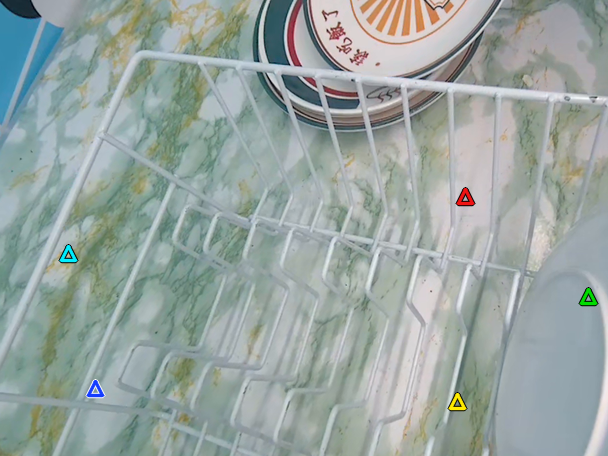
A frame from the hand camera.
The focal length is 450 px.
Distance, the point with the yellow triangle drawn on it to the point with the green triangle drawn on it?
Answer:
Approximately 14.6 cm.
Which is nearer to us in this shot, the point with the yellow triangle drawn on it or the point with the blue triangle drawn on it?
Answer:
The point with the yellow triangle drawn on it, by the look of it.
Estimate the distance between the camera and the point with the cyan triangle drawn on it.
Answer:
Close to 45.1 cm.
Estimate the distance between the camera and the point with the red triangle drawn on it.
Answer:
32.0 cm from the camera.
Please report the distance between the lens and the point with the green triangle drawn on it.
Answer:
It's 15.2 cm away.
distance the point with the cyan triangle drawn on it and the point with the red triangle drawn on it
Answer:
They're about 34.4 cm apart.
